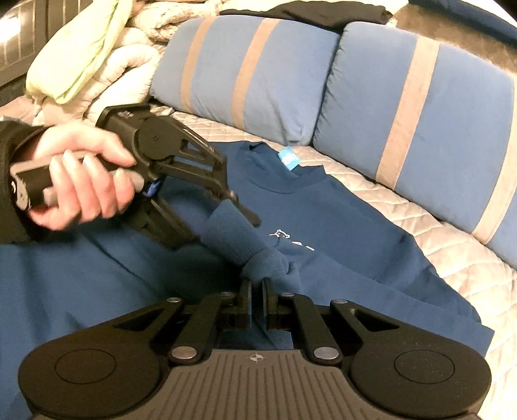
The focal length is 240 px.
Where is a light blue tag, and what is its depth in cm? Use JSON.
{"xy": [288, 156], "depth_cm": 42.3}
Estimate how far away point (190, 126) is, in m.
0.62
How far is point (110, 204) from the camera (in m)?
0.18
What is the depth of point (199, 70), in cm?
55.6
